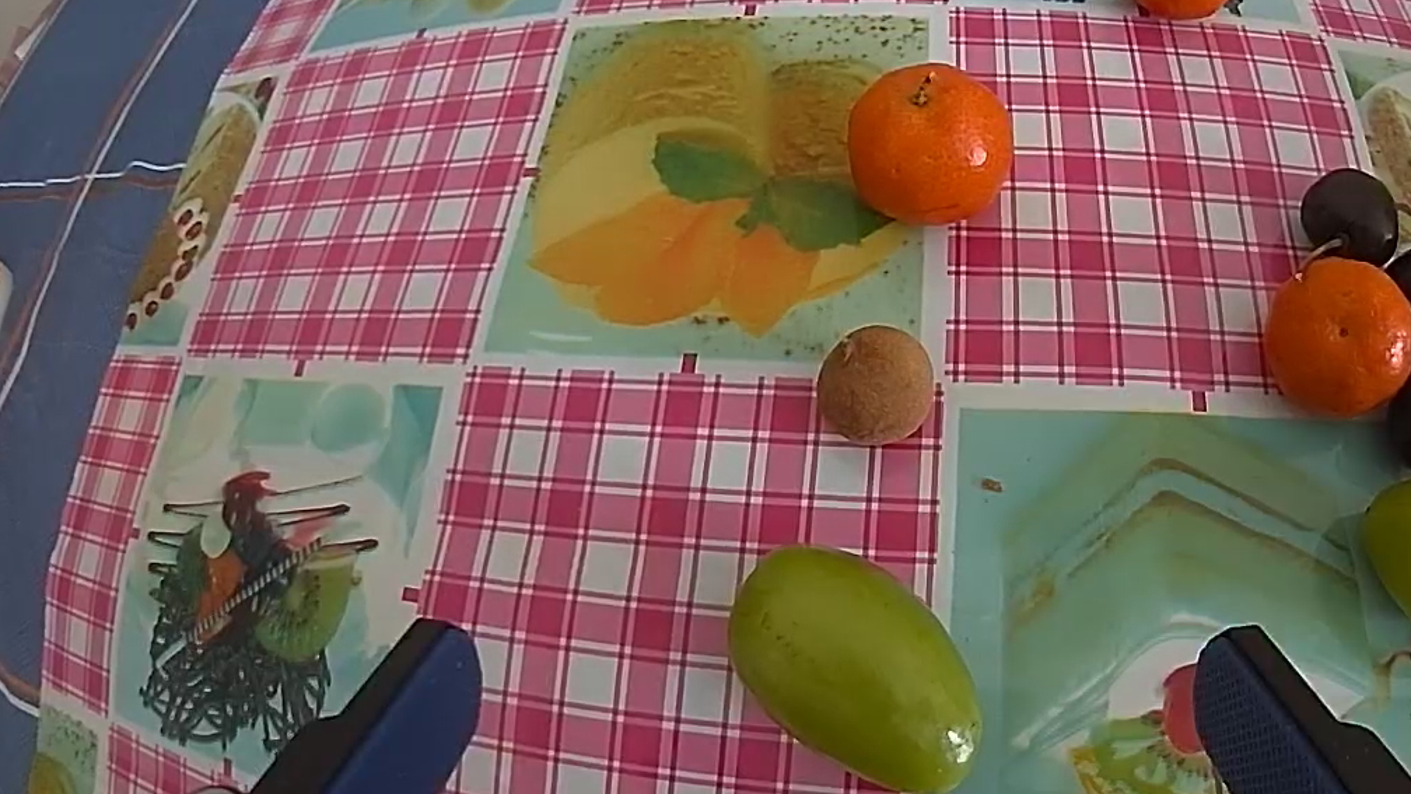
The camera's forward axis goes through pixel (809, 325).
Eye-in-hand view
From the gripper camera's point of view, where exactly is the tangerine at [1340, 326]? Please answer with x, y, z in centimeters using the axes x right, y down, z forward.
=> (11.1, -1.0, 16.3)
